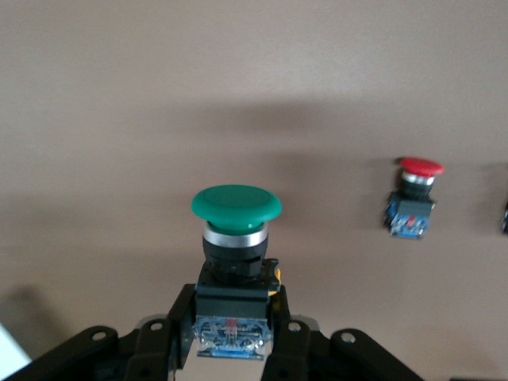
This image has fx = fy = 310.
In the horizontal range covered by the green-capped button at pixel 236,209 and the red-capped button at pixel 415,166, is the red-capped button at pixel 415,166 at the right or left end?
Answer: Right.
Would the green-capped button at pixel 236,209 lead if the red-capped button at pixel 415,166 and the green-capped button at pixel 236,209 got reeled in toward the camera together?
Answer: Yes.
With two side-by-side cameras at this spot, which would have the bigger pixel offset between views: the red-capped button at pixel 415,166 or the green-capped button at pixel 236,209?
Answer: The green-capped button.
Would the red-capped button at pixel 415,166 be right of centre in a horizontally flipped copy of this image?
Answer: No.
